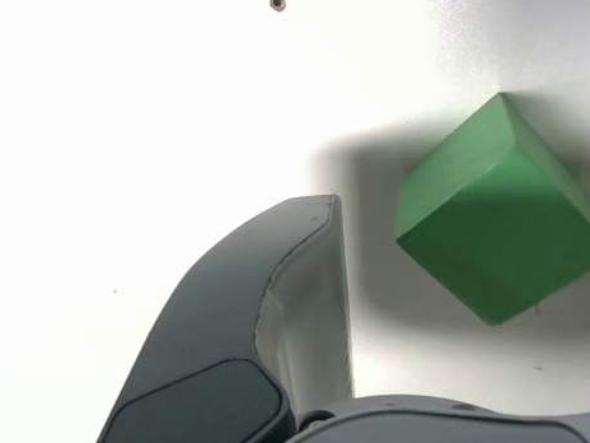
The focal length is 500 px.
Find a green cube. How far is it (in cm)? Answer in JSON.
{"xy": [496, 219], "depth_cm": 12.2}
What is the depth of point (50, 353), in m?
0.246
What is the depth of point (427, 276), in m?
0.184
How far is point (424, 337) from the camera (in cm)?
20.1
